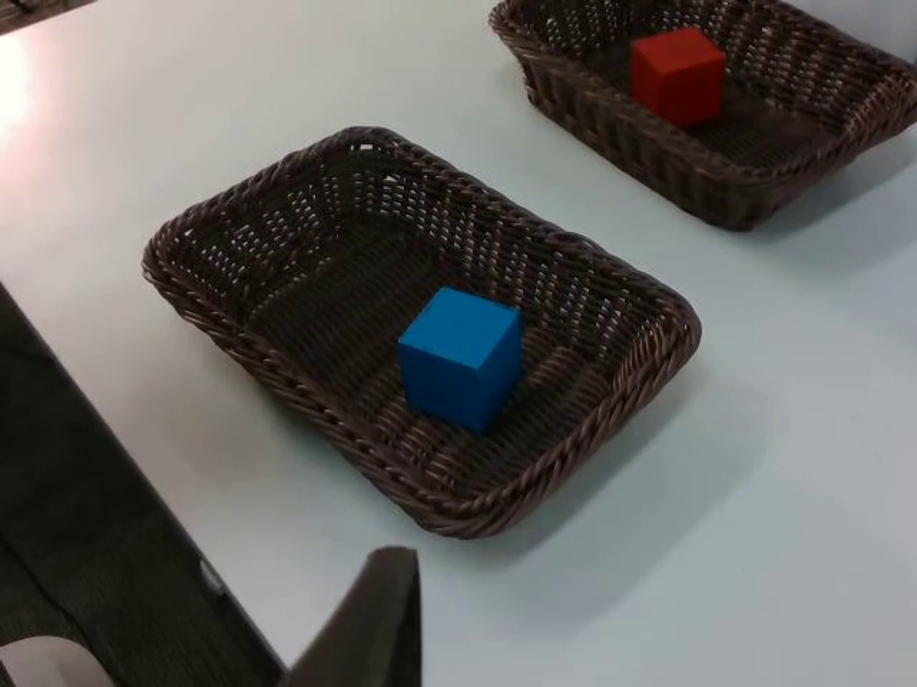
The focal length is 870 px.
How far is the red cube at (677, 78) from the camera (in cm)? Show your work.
Real size ≈ 6.4 cm
Opposite edges: (631, 78), (722, 78)
Apparent size = 722 - 631 = 91 px
Distance = focal length · real size / apparent size = 870 · 6.4 / 91 = 61.2 cm
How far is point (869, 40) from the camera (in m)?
0.76
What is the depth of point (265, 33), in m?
0.81
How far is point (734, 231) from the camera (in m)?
0.59
